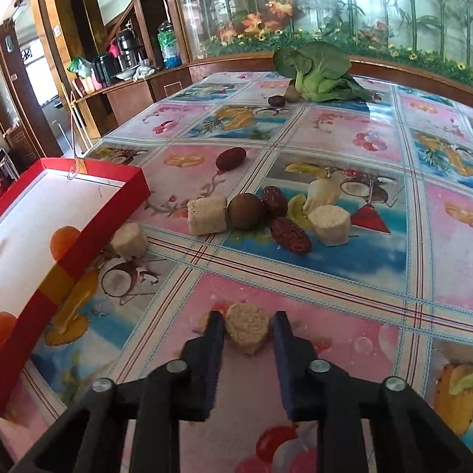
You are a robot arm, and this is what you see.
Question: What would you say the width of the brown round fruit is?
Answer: 2.5cm

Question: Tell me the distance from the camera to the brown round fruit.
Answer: 16.2cm

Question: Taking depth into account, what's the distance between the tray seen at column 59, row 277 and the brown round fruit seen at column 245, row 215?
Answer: 14.3cm

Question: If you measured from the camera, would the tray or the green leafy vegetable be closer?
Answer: the tray

